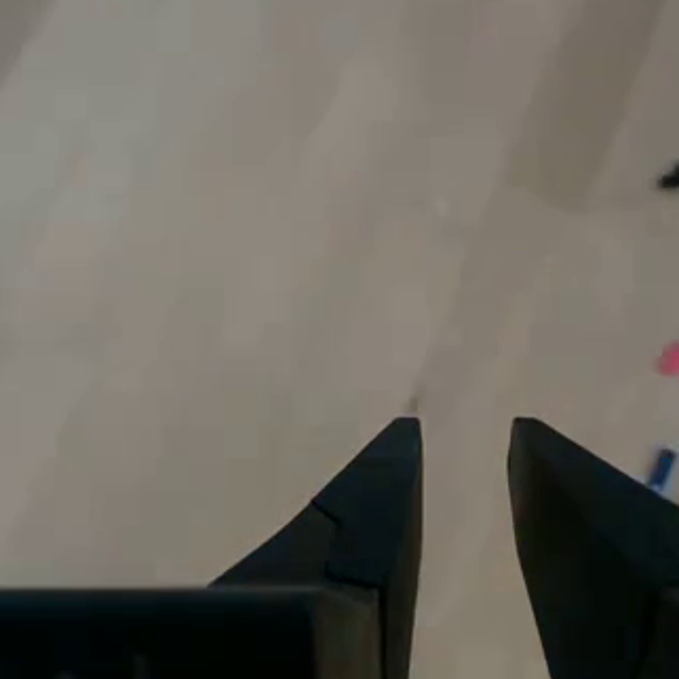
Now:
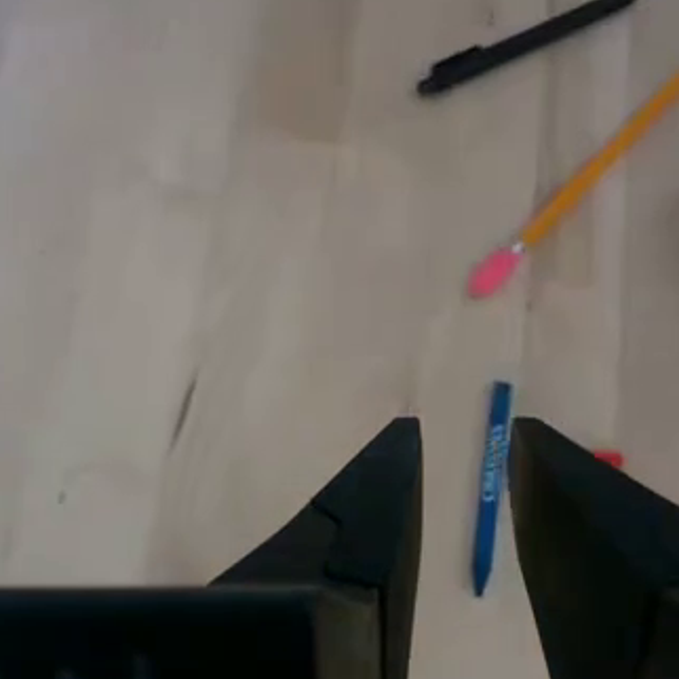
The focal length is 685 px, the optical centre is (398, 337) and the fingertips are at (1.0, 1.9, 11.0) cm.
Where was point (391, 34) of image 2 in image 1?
[650, 130]
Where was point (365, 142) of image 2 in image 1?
[603, 222]
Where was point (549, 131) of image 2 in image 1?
out of view
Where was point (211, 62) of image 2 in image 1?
[493, 129]
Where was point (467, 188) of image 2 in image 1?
out of view
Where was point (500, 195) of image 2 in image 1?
out of view
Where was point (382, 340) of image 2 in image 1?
[577, 392]
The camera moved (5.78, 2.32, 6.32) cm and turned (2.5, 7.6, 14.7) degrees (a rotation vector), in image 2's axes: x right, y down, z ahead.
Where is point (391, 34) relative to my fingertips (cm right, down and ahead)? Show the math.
In image 1: (650, 130)
Lens distortion: small
Without the rotation = (650, 130) rotated by (-2.5, -7.6, -14.7) degrees = (496, 125)
Disparity in x = 496 - 391 = 105 px
Pixels from centre = 496 - 398 = 98 px
Depth = (focal length · move right - pixels from centre · move ahead) / disparity = (685 · 5.78 - 98 · 6.32) / 105 = (3959.3 - 619.36) / 105 = 3339.94 / 105 = 31.8 cm
Right of the camera = (x - centre x) · depth / focal length = (391 - 398) · 31.8 / 685 = -0.3 cm
Down from the camera = (y - centre y) · depth / focal length = (34 - 337) · 31.8 / 685 = -14.1 cm
From the fingertips = (right, down, depth) - fingertips = (-0.3, -14.1, 31.8) - (1.0, 1.9, 11.0) = (-1.3, -16.0, 20.8) cm
Between the fingers? no
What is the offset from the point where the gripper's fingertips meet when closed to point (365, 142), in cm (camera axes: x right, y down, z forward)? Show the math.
In image 1: (603, 222)
Lens distortion: small
Without the rotation = (603, 222) rotated by (-2.5, -7.6, -14.7) degrees = (477, 220)
Disparity in x = 477 - 365 = 112 px
Pixels from centre = 477 - 398 = 79 px
Depth = (focal length · move right - pixels from centre · move ahead) / disparity = (685 · 5.78 - 79 · 6.32) / 112 = (3959.3 - 499.28) / 112 = 3460.02 / 112 = 30.9 cm
Right of the camera = (x - centre x) · depth / focal length = (365 - 398) · 30.9 / 685 = -1.5 cm
Down from the camera = (y - centre y) · depth / focal length = (142 - 337) · 30.9 / 685 = -8.8 cm
From the fingertips = (right, down, depth) - fingertips = (-1.5, -8.8, 30.9) - (1.0, 1.9, 11.0) = (-2.5, -10.7, 19.9) cm
Between the fingers? no
